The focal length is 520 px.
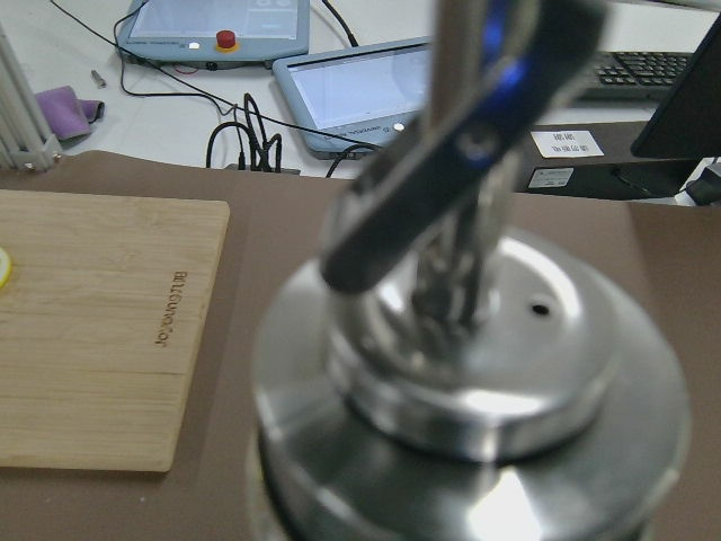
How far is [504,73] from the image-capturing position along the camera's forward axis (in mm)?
79

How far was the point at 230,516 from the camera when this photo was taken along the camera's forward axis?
335 millimetres

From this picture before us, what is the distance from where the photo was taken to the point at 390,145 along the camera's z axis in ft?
0.315

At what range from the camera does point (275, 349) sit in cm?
12.0

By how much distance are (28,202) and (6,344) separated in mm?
146

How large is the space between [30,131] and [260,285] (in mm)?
259

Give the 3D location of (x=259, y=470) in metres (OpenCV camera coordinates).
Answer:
(-0.024, 0.047, 0.122)

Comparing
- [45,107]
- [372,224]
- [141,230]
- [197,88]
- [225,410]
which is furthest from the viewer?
[197,88]

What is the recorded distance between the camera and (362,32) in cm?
90.0

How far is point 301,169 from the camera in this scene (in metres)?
0.683

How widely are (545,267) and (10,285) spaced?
1.411ft

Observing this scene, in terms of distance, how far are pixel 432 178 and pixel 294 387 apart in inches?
2.13

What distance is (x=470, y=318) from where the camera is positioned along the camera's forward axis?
0.113 m

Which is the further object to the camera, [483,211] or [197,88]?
[197,88]

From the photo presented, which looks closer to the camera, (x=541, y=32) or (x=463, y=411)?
(x=541, y=32)

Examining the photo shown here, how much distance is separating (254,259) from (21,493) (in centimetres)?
23.4

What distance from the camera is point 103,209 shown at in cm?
46.5

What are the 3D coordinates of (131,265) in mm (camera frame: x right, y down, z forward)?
(-190, -3, 430)

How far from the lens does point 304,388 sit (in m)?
0.112

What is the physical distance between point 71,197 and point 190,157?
235 millimetres

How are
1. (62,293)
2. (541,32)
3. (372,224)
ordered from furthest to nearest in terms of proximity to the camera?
(62,293) > (372,224) > (541,32)

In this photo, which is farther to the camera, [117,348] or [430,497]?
[117,348]

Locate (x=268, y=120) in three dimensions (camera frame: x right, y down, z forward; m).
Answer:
(-0.132, -0.212, 0.741)
